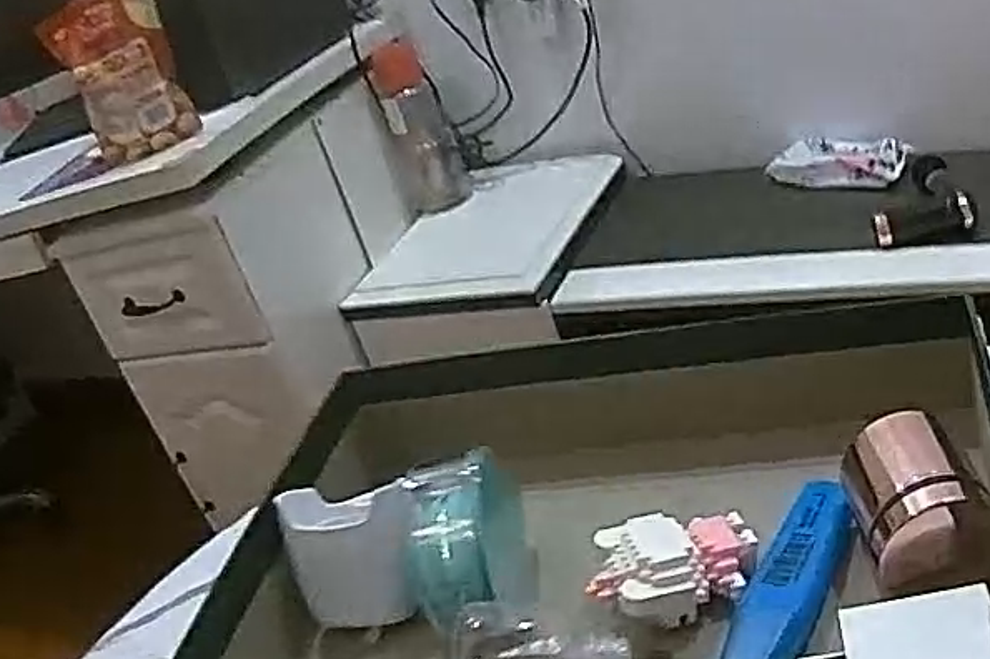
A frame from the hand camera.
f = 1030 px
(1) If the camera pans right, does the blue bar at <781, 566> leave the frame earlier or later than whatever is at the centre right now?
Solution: later
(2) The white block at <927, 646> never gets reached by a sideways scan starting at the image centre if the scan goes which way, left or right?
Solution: left
